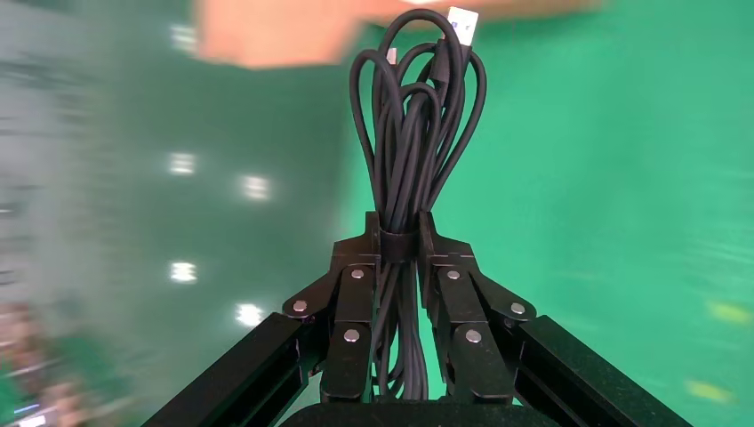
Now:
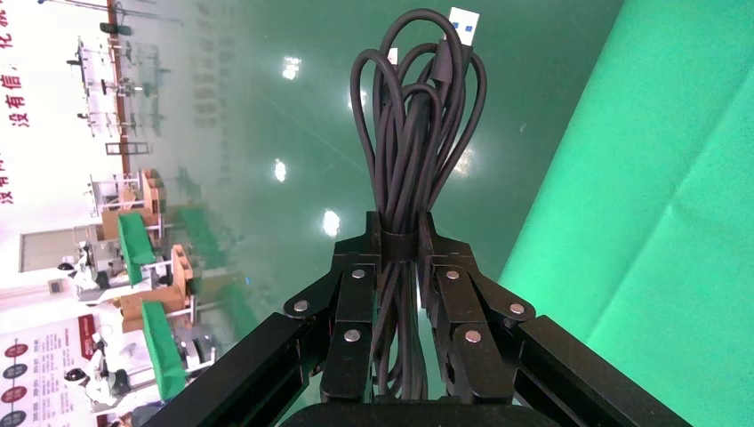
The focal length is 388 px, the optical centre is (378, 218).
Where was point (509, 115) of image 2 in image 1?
[297, 202]
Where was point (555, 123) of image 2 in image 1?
[332, 205]
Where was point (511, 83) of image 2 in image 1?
[293, 173]
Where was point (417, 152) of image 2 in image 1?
moved
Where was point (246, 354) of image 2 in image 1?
on the gripper
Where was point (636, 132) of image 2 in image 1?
hidden
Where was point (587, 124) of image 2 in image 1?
[354, 204]
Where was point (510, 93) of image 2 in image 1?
[294, 183]
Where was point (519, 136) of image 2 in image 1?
[309, 220]
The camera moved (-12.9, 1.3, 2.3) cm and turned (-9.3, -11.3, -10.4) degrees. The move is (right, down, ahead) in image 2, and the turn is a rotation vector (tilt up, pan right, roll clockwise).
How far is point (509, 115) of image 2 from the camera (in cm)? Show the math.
In image 1: (297, 202)
Lens distortion: small
Without the rotation = (297, 202) rotated by (9.3, 11.3, 10.4) degrees = (383, 131)
Parallax in x = 383 − 509 = -126 px
Pixels from centre = 383 − 378 = 5 px
Depth = (focal length × move right − pixels from centre × move ahead) ÷ parallax = (388 × (-12.9) − 5 × 2.3) ÷ (-126) = (-5005.2 − 11.5) ÷ (-126) = -5016.7 ÷ (-126) = 39.8 cm
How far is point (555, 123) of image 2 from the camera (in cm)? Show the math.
In image 1: (332, 205)
Lens distortion: small
Without the rotation = (332, 205) rotated by (9.3, 11.3, 10.4) degrees = (417, 140)
Parallax in x = 417 − 555 = -138 px
Pixels from centre = 417 − 378 = 39 px
Depth = (focal length × move right − pixels from centre × move ahead) ÷ parallax = (388 × (-12.9) − 39 × 2.3) ÷ (-138) = (-5005.2 − 89.7) ÷ (-138) = -5094.9 ÷ (-138) = 36.9 cm
